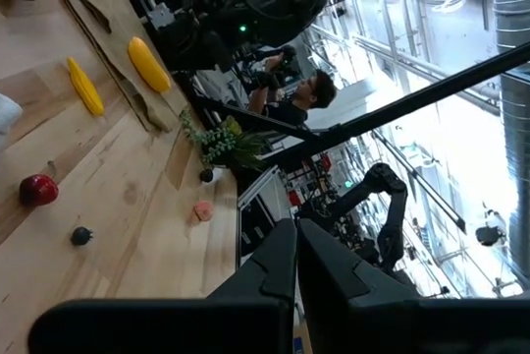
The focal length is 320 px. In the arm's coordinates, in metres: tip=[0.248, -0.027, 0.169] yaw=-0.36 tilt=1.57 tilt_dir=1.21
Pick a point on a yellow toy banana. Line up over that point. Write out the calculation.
Yellow toy banana: pixel (83, 85)
Going straight down, the gripper lands: left of the image
Error right in the image ≈ -0.122 m (measured parallel to the ground, though from here the point appears right of the landing spot)
Error up in the image ≈ 0.262 m
Image right, in the arm's axes = (cos(yaw), sin(yaw)) = (cos(-0.36), sin(-0.36)) = (0.936, -0.352)
Image up, in the arm's axes = (-sin(yaw), cos(yaw)) = (0.352, 0.936)
Move = error right × image right + error up × image up = -0.122 × (0.936, -0.352) + 0.262 × (0.352, 0.936) = (-0.022, 0.288) m
Target = tip + move = (0.248, -0.027) + (-0.022, 0.288) = (0.226, 0.261) m
Length of the move = √((-0.022)² + 0.288²) = 0.289 m
Lined up to begin with (within 0.02 m)? 0.289 ≥ 0.02, so no
